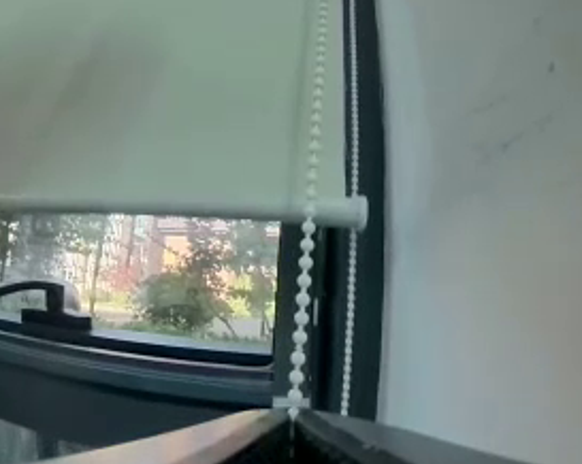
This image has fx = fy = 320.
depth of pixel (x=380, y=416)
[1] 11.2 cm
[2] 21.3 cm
[2]

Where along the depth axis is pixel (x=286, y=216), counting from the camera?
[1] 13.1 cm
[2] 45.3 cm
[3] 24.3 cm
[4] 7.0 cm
[1]

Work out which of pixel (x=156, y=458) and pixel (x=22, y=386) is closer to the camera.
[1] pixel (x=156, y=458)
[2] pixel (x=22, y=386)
[1]

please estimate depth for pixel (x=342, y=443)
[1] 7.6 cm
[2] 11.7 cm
[1]

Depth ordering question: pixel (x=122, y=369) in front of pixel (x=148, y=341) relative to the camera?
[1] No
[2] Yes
[2]

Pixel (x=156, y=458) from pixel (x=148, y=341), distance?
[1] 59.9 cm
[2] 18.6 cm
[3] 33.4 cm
[3]

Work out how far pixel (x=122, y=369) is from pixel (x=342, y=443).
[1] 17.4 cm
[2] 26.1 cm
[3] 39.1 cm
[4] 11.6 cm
[2]

